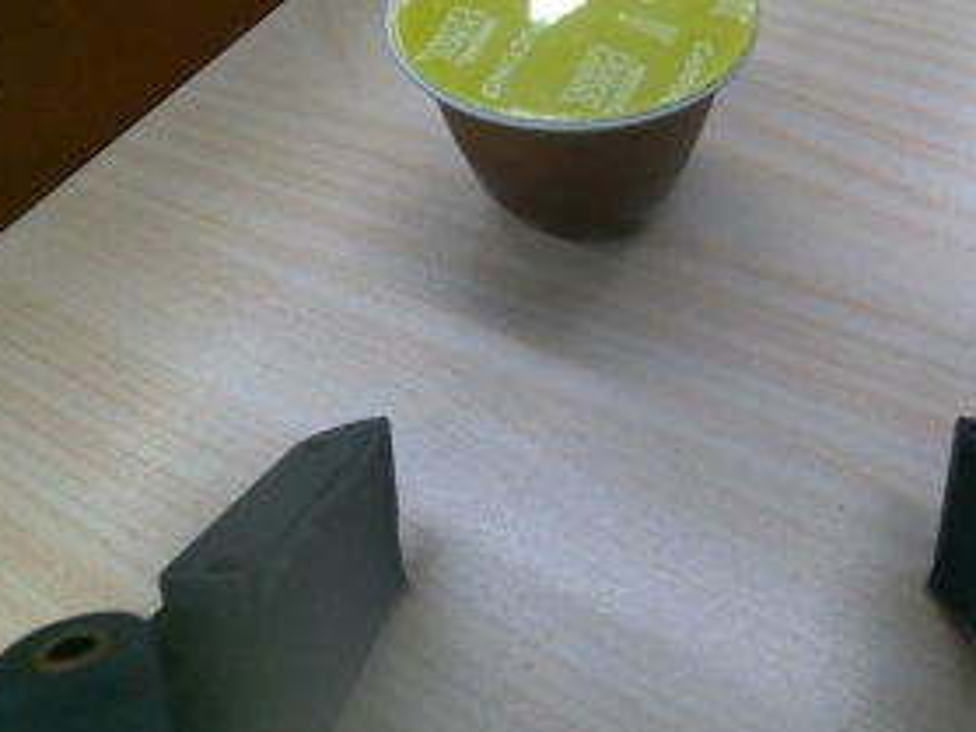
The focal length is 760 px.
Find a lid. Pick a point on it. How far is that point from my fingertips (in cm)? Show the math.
Where the fingertips would meet: at (664, 464), depth ≈ 11.2 cm
Lid: at (561, 64), depth ≈ 10.1 cm
Forward = object depth − fingertip depth = 10.1 − 11.2 = -1.1 cm
Right of the fingertips ≈ -1.4 cm
Down from the fingertips ≈ -5.4 cm
Total distance = √(forward² + right² + down²) = √((-1.1)² + (-1.4)² + (-5.4)²) = 5.7 cm
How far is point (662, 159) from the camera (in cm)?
11.2
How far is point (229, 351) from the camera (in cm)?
12.3
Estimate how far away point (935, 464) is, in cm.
11.3
